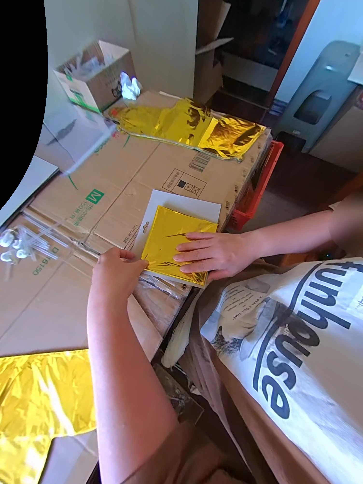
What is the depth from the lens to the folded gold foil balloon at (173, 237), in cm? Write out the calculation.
Edges: (142, 252), (207, 273)
True size parallel to the image plane ≈ 14.3 cm
Size in pixels = √((207 − 142)² + (273 − 252)²) = 68 px
Focal length ≈ 150 px
Distance from the camera = focal length × true size ÷ size in pixels = 150 × 14.3 ÷ 68 = 31.5 cm
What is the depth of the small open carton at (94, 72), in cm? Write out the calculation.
Edges: (68, 97), (130, 52)
True size parallel to the image plane ≈ 23.0 cm
Size in pixels = √((130 − 68)² + (97 − 52)²) = 77 px
Distance from the camera = focal length × true size ÷ size in pixels = 150 × 23.0 ÷ 77 = 44.8 cm
